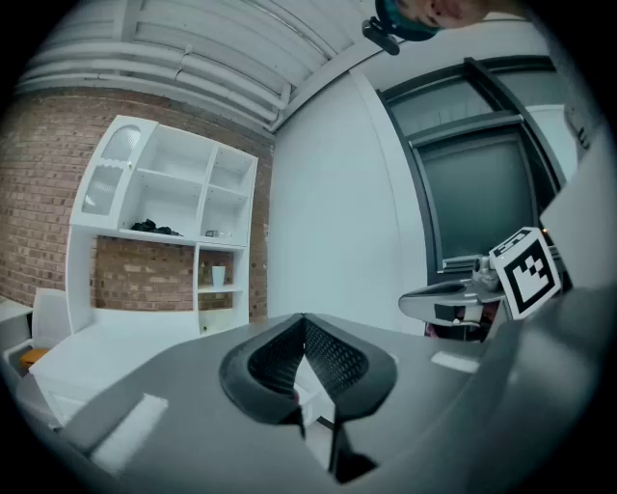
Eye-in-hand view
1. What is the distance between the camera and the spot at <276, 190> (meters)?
That's 1.343 meters.
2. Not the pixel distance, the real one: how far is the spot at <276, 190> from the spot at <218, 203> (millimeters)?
That's roughly 572 millimeters.
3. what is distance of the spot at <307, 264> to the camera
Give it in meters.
I'd say 0.952 meters.
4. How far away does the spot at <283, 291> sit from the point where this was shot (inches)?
That's 43.1 inches.
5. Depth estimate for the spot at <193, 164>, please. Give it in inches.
The spot at <193, 164> sits about 33.2 inches away.
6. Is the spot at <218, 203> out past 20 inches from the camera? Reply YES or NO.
YES
